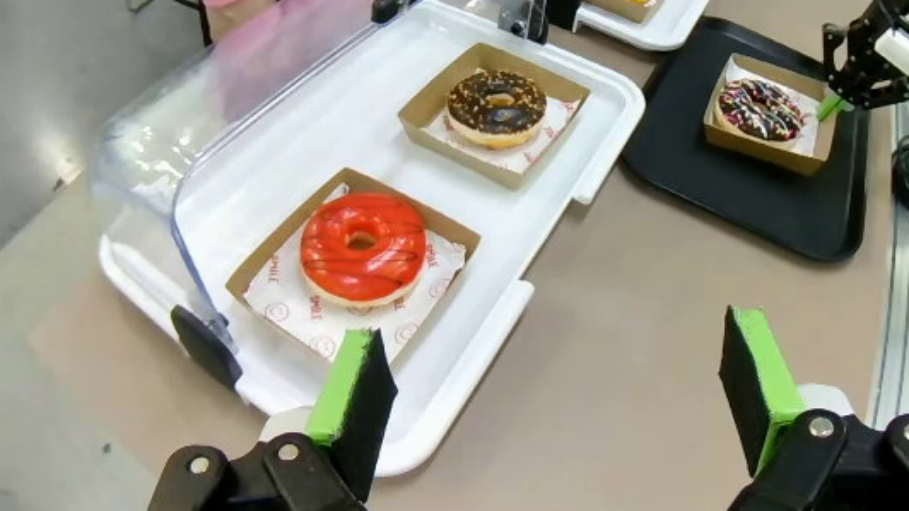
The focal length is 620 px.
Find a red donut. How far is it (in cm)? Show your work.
Position in the image: (363, 241)
Endpoints: (301, 250), (424, 250)
Apparent size = 424 − 301 = 123 px
Real size ≈ 8.9 cm
Distance from the camera = focal length × real size ÷ apparent size = 620 × 8.9 ÷ 123 = 44.9 cm
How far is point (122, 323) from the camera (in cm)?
38.7
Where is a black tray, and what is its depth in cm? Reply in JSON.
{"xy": [812, 214], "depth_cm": 56.1}
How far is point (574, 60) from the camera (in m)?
0.633
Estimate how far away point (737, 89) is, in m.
0.654
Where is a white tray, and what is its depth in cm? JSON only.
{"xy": [337, 122], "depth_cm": 55.7}
